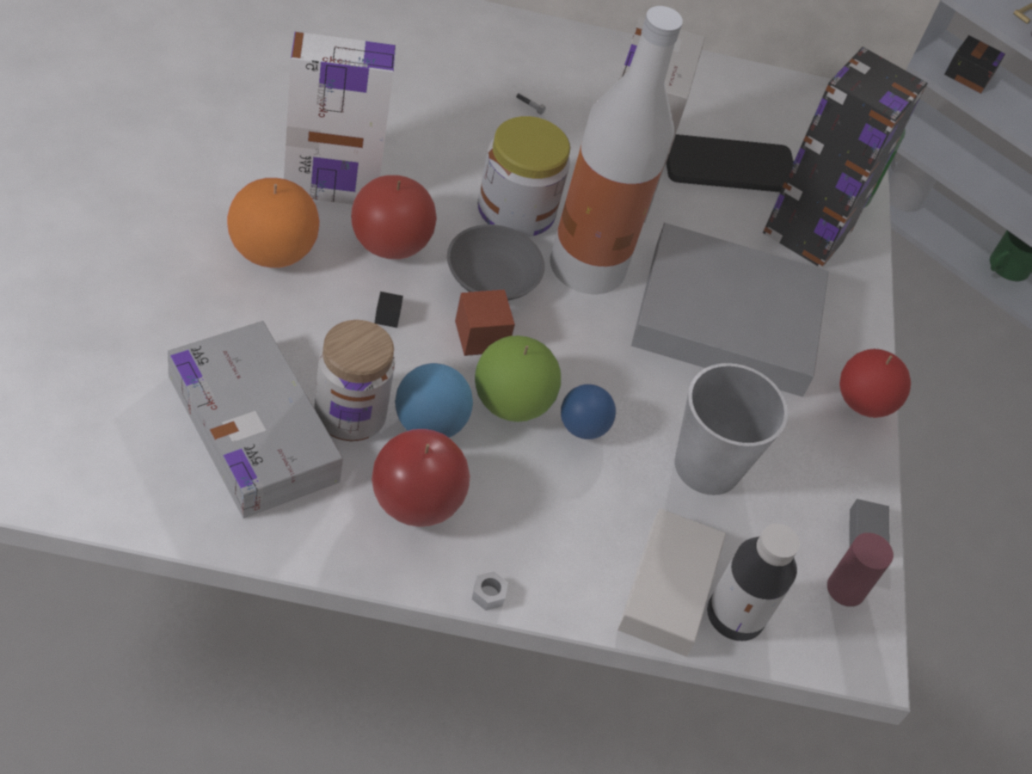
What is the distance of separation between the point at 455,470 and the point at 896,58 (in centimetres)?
78.9

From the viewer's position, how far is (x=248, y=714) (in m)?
1.971

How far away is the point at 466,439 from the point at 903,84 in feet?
1.706

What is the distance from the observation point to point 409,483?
1141 millimetres

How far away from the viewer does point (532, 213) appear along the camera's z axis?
138.1 centimetres

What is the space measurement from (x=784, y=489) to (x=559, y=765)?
859mm

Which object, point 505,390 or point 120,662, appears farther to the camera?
point 120,662

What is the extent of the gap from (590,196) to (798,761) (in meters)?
1.102

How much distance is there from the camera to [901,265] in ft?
8.924

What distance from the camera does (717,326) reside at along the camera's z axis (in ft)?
4.400

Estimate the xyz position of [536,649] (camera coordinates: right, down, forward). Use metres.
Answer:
(0.016, 0.213, 1.173)

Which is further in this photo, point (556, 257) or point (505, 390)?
point (556, 257)

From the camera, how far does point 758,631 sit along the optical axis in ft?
3.854

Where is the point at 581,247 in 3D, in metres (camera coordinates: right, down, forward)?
(0.061, -0.130, 1.339)

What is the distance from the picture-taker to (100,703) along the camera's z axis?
1.945 meters

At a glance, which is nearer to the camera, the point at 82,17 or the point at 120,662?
the point at 82,17

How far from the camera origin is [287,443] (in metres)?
1.178
